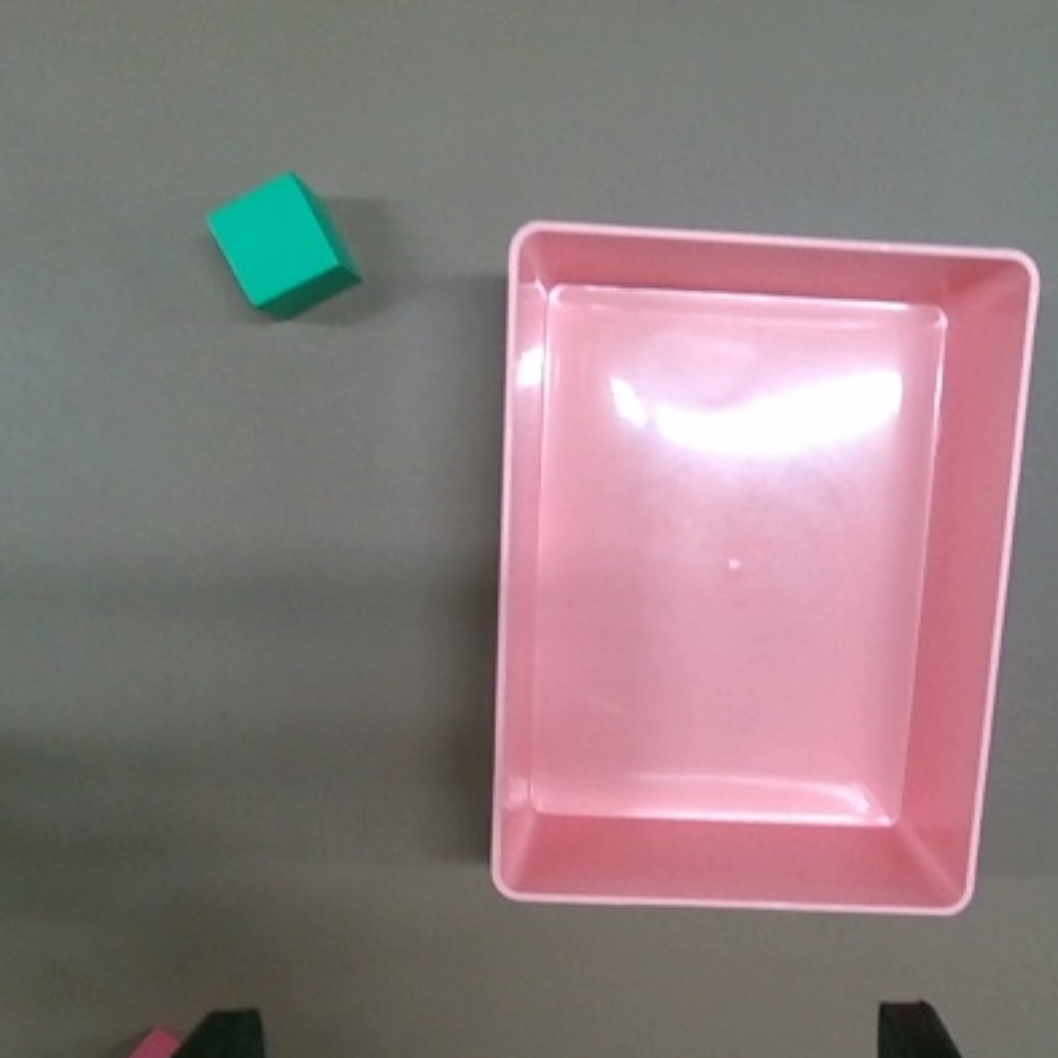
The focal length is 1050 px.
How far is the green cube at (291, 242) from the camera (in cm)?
52.0
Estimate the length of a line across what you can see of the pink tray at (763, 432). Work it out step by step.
Actual size ≈ 32.4 cm
Opposite edges: (735, 903), (776, 237)
Apparent size = √((776 - 735)² + (903 - 237)²) = 667 px
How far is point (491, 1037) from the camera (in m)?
0.635
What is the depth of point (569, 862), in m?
0.551
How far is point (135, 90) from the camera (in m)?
0.538
